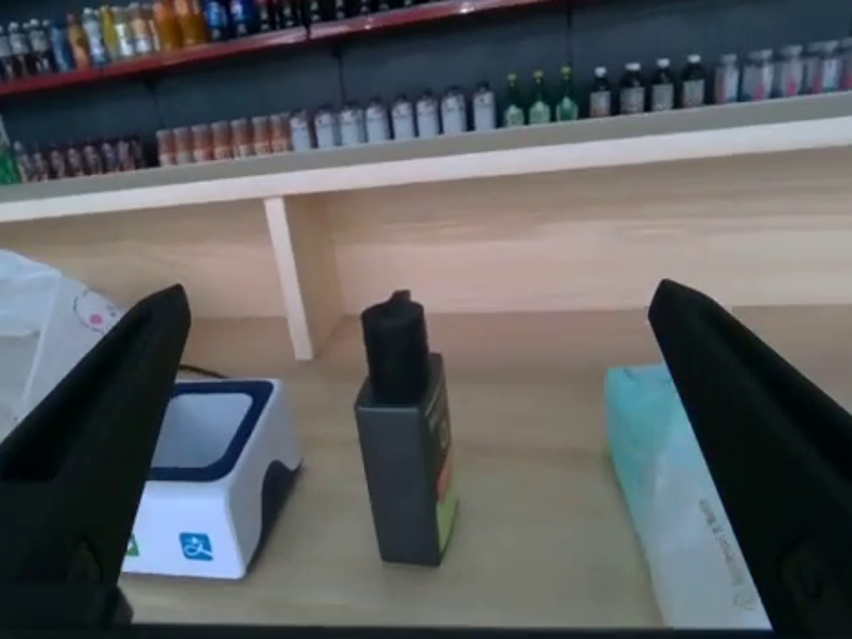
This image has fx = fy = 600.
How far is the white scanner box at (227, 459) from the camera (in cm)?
35.8
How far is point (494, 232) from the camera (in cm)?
55.2
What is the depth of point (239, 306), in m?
0.660
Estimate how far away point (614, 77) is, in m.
1.844
